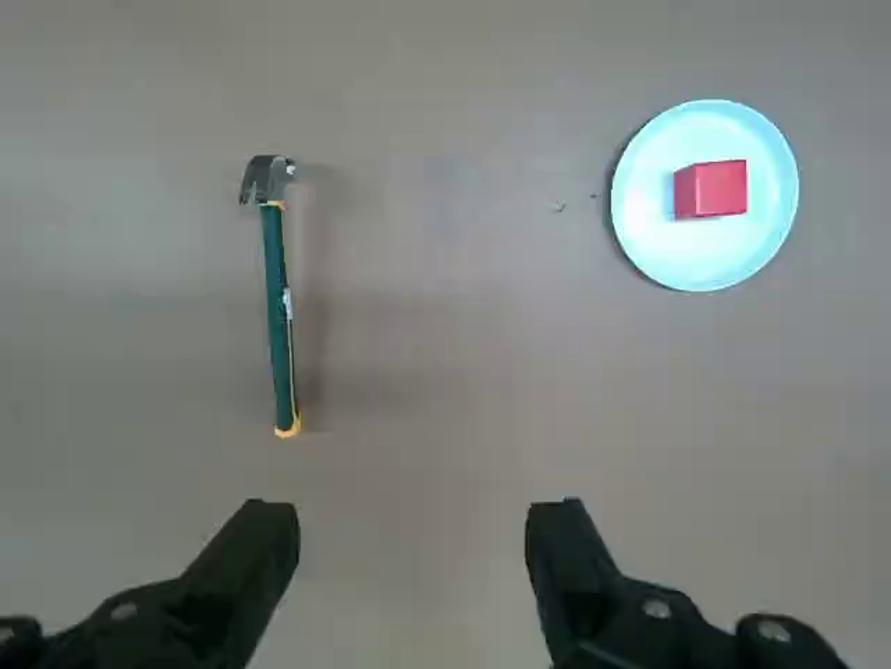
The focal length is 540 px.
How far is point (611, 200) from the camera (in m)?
0.528
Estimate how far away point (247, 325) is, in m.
0.569
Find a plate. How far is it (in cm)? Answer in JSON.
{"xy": [670, 245], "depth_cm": 54.5}
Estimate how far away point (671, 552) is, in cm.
60.6
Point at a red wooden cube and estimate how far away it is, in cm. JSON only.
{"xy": [712, 188], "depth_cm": 49.2}
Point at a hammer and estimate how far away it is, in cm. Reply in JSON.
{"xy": [280, 307], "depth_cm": 52.6}
